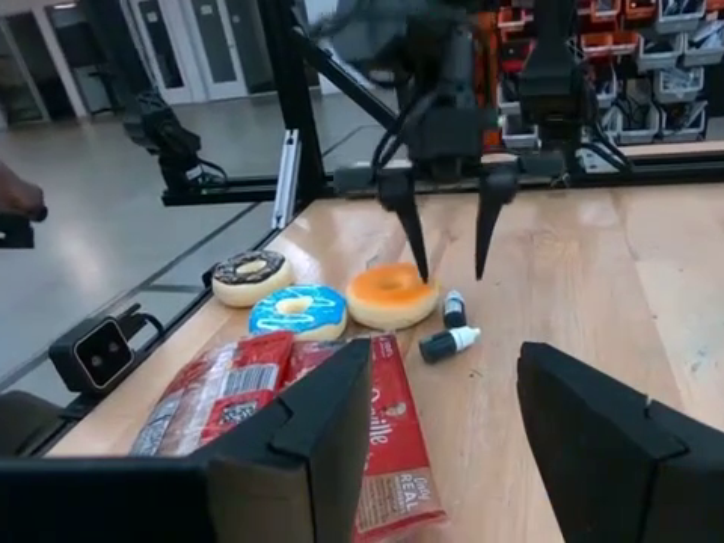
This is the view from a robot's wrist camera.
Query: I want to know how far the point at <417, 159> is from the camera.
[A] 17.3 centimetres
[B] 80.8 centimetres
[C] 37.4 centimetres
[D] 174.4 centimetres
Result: C
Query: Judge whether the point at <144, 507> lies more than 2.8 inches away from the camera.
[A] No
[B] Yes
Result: A
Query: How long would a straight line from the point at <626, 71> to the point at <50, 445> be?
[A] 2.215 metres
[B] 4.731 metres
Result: A
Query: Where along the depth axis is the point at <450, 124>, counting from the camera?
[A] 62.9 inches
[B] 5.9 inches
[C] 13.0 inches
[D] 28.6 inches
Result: C
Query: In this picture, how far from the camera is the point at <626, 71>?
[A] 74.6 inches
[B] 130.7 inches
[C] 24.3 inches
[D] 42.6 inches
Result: A
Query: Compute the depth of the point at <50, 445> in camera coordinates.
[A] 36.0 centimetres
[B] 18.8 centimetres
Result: A
